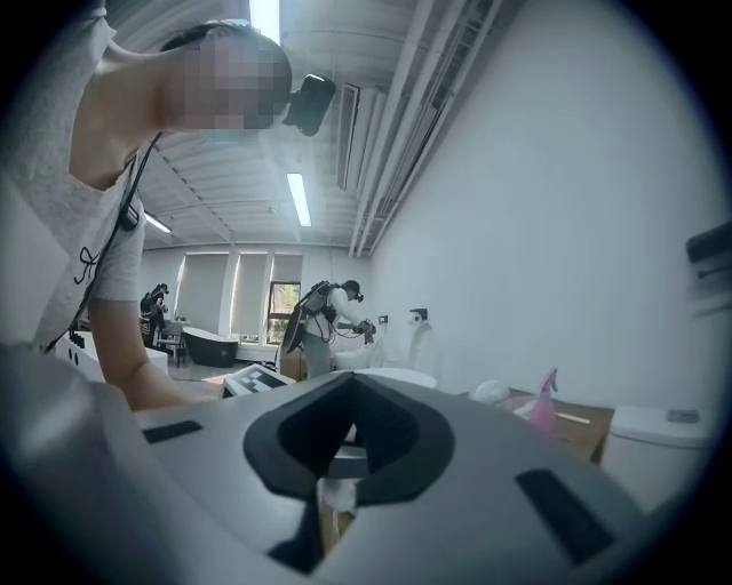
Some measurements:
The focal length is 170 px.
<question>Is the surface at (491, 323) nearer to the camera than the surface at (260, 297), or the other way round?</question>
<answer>The surface at (491, 323)</answer>
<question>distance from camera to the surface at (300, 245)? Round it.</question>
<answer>3.5 meters</answer>
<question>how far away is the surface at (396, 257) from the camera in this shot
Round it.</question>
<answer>2.2 meters</answer>
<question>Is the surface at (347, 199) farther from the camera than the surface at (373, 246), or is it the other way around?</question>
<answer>The surface at (373, 246)</answer>
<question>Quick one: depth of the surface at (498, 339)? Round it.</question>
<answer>0.7 meters</answer>
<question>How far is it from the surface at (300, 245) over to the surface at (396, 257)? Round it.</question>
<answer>2.3 meters</answer>
